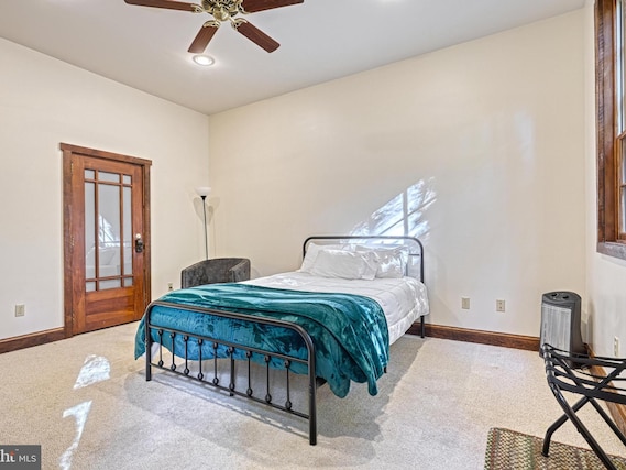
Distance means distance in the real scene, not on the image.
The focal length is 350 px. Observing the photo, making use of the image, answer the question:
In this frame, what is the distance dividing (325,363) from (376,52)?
3.17m

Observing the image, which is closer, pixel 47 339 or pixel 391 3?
pixel 391 3

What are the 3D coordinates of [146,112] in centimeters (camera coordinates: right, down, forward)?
(-218, -160, 460)

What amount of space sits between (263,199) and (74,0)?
2755 mm

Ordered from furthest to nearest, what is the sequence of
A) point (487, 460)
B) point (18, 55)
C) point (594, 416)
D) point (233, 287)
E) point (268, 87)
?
point (268, 87)
point (18, 55)
point (233, 287)
point (594, 416)
point (487, 460)

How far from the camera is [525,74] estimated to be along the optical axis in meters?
3.19

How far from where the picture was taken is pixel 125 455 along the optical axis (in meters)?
1.74

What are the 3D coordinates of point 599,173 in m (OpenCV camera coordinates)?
(2.06, -0.44, 2.48)

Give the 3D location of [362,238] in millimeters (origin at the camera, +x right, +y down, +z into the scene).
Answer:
(570, 37, 3998)

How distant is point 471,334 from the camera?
3416mm

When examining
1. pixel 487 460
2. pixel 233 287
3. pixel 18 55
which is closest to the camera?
pixel 487 460

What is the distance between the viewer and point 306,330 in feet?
6.18

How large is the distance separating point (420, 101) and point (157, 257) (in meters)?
3.80

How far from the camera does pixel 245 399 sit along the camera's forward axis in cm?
230

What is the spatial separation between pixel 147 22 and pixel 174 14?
31cm

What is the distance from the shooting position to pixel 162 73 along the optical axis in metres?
4.02

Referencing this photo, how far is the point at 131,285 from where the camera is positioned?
4.45 meters

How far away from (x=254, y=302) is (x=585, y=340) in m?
2.76

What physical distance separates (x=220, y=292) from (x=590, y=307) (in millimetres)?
2972

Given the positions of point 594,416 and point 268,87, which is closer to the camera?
point 594,416

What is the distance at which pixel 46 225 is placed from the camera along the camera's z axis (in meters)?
3.63

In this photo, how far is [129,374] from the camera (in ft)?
8.88

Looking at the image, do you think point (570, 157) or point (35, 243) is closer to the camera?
point (570, 157)
